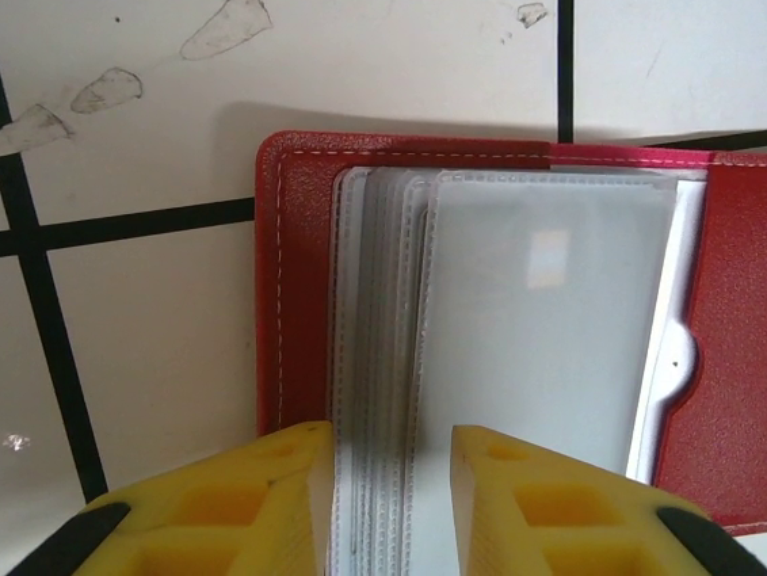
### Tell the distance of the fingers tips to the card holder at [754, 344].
Approximately 10.1 centimetres.

